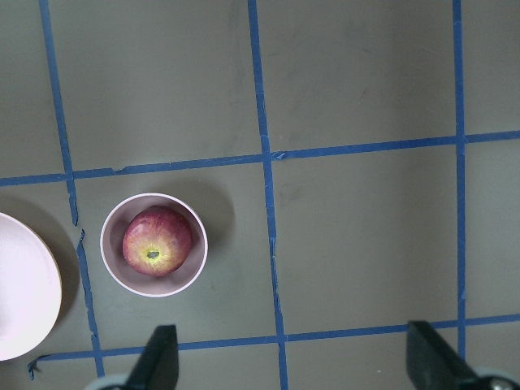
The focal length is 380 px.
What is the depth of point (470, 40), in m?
0.44
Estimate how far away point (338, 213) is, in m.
0.47
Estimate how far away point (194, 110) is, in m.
0.45
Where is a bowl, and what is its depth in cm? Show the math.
Pixel: (110, 261)
Opposite edges: (100, 244), (207, 244)
Size in pixels = 207 - 100 = 107 px
True size ≈ 12.0 cm
Distance = focal length × true size / size in pixels = 380 × 12.0 / 107 = 42.6 cm
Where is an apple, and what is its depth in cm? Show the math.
Pixel: (157, 248)
Opposite edges: (138, 270), (177, 212)
Size in pixels = √((177 - 138)² + (270 - 212)²) = 70 px
True size ≈ 7.7 cm
Distance = focal length × true size / size in pixels = 380 × 7.7 / 70 = 41.8 cm
